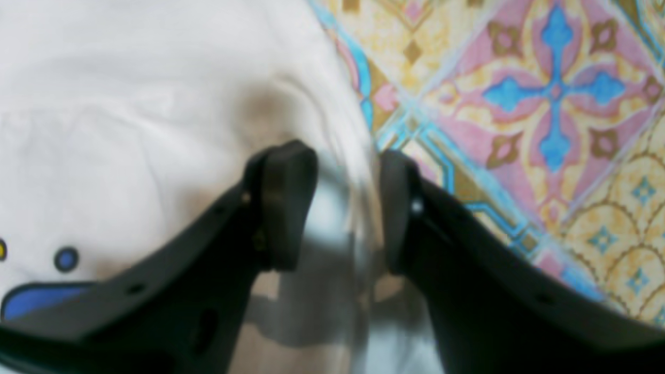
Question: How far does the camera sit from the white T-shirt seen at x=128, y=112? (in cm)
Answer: 12.4 cm

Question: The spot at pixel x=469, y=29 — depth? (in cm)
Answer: 12.7 cm

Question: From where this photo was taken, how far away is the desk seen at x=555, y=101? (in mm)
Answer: 128 mm

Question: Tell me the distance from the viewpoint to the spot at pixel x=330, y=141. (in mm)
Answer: 118 mm

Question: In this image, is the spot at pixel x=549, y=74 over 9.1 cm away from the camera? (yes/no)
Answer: yes

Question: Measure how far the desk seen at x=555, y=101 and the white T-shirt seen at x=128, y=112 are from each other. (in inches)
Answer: 7.3 in

